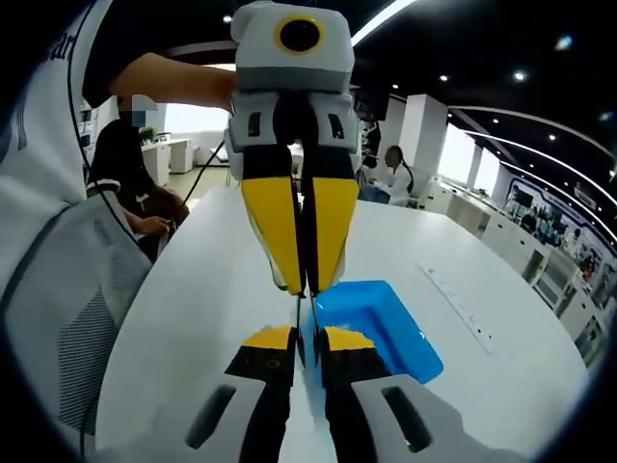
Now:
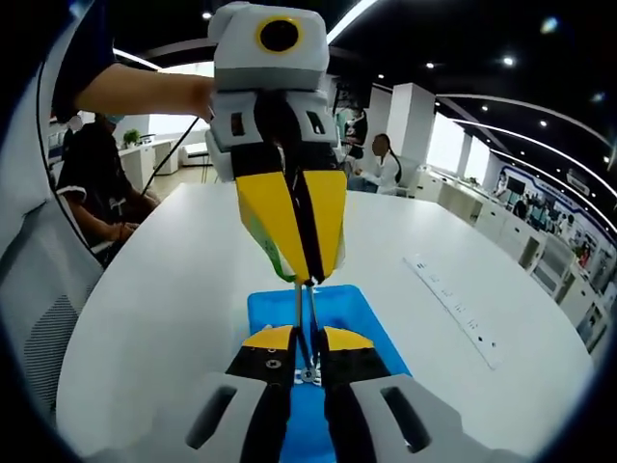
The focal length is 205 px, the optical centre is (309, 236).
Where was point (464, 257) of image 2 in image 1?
[468, 265]
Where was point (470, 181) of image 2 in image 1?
[480, 193]
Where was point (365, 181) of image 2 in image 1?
[378, 190]
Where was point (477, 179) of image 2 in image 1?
[486, 191]
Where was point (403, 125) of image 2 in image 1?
[416, 136]
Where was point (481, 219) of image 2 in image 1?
[488, 231]
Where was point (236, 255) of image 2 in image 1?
hidden
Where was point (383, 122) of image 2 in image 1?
[396, 133]
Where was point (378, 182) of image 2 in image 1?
[390, 192]
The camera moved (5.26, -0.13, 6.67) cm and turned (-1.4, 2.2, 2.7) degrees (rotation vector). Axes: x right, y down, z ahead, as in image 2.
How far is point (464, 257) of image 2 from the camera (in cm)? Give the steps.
Same point in image 1: (468, 265)
Lens distortion: too large to triangulate
Estimated depth ≈ 44.5 cm
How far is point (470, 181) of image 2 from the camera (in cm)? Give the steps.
Same point in image 1: (480, 193)
Lens distortion: too large to triangulate
Estimated depth ≈ 400.7 cm
